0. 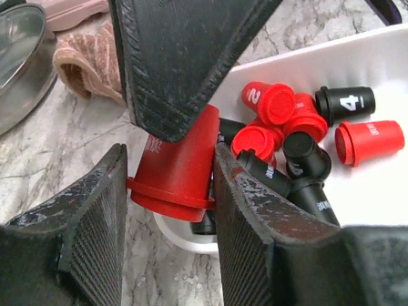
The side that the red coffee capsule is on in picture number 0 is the right.
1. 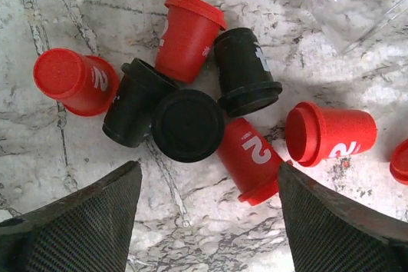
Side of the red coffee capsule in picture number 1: left.
